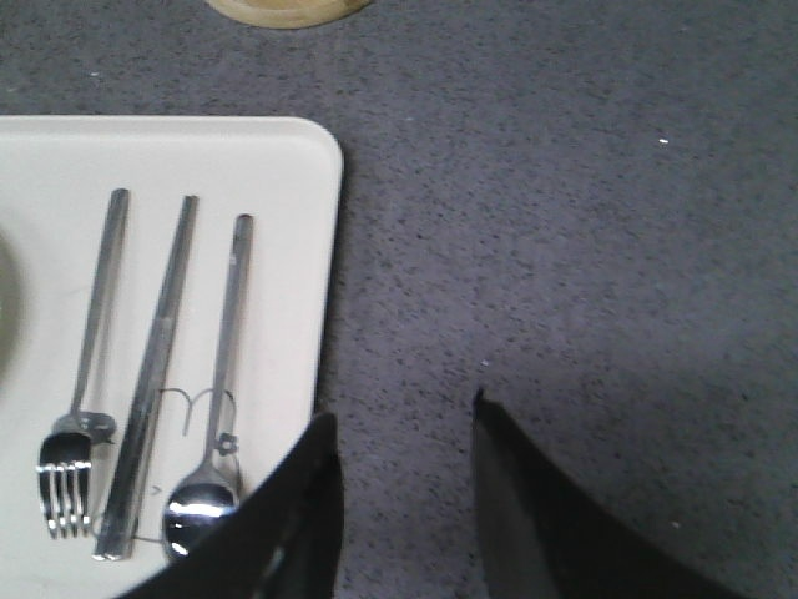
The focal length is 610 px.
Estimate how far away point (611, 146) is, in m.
0.351
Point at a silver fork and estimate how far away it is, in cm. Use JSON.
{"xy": [65, 456], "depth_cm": 28.2}
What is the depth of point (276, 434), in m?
0.294
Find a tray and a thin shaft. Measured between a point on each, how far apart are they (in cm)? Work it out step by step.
Tray: pixel (272, 169), depth ≈ 35.5 cm
Thin shaft: pixel (117, 206), depth ≈ 34.8 cm
Difference across the image ≈ 8.8 cm
Depth difference = 35.5 − 34.8 = 0.7 cm
Distance = √(difference across the image² + depth difference²) = √(8.8² + 0.7²) = 8.8 cm
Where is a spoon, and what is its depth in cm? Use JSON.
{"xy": [203, 499], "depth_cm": 27.4}
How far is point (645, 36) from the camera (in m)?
0.381
